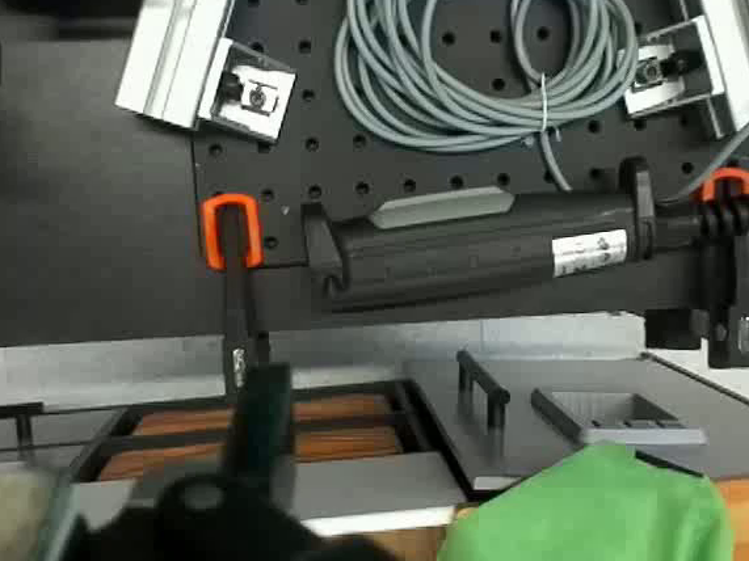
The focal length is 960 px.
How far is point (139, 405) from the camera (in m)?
1.206
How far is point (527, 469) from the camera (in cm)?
70.9
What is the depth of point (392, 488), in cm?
74.3
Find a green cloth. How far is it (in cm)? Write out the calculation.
Position in the image: (607, 532)
Edge pixels: (448, 536), (726, 520)
Apparent span = sqrt((726 - 448)^2 + (536 - 520)^2) = 278 px
True span ≈ 19.7 cm
Depth = focal length * true span / apparent span = 960 * 19.7 / 278 = 68.0 cm
